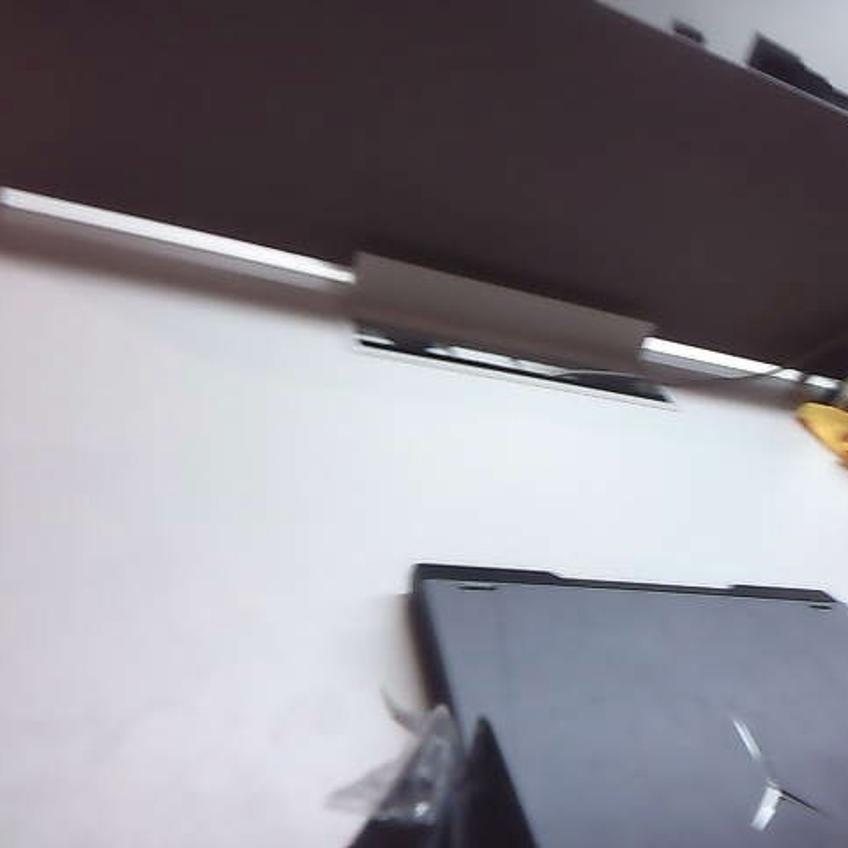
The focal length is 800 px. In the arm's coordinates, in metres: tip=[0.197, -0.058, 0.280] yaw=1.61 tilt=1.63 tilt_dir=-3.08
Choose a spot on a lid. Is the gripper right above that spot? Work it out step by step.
Lid: at (663, 707)
Going straight down, the gripper lands: below the image
Gap right in the image ≈ 0.169 m
Gap up in the image ≈ 0.289 m
Image right, in the arm's axes = (cos(yaw), sin(yaw)) = (cos(1.61), sin(1.61)) = (-0.039, 0.999)
Image up, in the arm's axes = (-sin(yaw), cos(yaw)) = (-0.999, -0.039)
Move = gap right × image right + gap up × image up = 0.169 × (-0.039, 0.999) + 0.289 × (-0.999, -0.039) = (-0.295, 0.158) m
Target = tip + move = (0.197, -0.058) + (-0.295, 0.158) = (-0.098, 0.100) m
Length of the move = √((-0.295)² + 0.158²) = 0.335 m
Lined up (within 0.02 m)? 0.335 ≥ 0.02, so no
